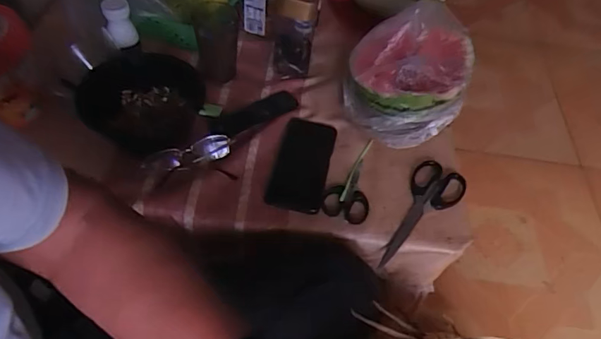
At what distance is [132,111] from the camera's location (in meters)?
0.660

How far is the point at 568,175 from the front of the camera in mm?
1266

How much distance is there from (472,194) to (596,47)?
36.21 inches

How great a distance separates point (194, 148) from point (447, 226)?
0.368 m

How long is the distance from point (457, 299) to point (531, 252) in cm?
22.7

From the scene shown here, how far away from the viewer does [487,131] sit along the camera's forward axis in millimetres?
1321

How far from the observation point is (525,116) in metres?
1.393

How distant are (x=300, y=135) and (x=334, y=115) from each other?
70 mm

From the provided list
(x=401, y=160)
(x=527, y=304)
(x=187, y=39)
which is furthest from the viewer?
(x=527, y=304)

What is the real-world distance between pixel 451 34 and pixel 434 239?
0.290 metres

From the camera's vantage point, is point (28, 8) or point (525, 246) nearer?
point (28, 8)

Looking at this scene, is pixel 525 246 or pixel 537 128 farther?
pixel 537 128

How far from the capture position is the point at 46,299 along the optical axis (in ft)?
1.581

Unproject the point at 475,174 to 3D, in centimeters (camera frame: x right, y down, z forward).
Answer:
(46.5, 1.4, 121.8)

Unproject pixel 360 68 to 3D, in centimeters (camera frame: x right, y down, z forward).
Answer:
(8.5, -14.2, 64.1)

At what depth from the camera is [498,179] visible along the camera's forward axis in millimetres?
1231

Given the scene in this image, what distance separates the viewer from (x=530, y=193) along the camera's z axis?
121.9cm

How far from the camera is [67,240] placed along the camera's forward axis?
323 millimetres

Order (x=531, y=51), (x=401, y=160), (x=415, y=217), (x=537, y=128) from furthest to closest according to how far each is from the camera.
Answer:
1. (x=531, y=51)
2. (x=537, y=128)
3. (x=401, y=160)
4. (x=415, y=217)

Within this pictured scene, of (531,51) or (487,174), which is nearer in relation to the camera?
(487,174)

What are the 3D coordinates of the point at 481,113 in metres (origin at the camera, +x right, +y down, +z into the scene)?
(0.541, -0.168, 1.368)

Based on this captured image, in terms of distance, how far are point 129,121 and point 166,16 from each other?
205mm

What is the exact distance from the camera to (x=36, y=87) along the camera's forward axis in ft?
2.108
